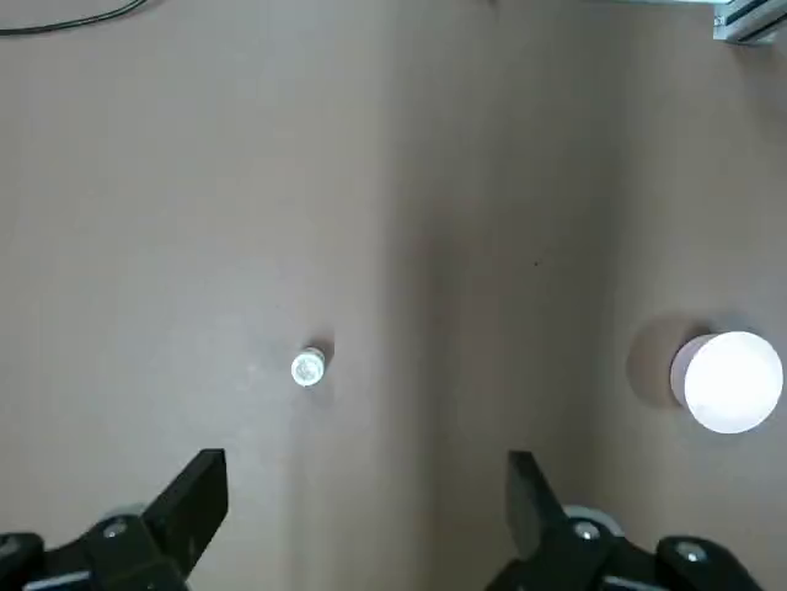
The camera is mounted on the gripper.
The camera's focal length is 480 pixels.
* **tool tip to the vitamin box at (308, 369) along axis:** 33.5 centimeters.
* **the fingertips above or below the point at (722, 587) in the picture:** Above.
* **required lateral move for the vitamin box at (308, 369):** Left.
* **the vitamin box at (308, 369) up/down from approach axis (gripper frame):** 6.3 centimeters down.
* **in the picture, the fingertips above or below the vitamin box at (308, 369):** Below.
